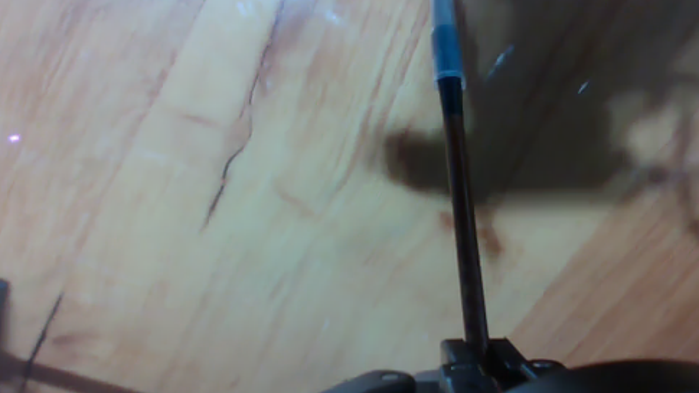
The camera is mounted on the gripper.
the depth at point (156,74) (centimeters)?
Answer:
37.3 cm or so.
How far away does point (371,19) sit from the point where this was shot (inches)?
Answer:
Approximately 14.3 in.
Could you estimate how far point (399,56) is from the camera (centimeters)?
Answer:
The camera is 37.1 cm from point (399,56).
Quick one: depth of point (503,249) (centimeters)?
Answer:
Roughly 41.9 cm from the viewpoint.
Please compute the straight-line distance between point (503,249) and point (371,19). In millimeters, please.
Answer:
Close to 169 mm.
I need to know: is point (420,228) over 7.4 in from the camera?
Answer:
Yes
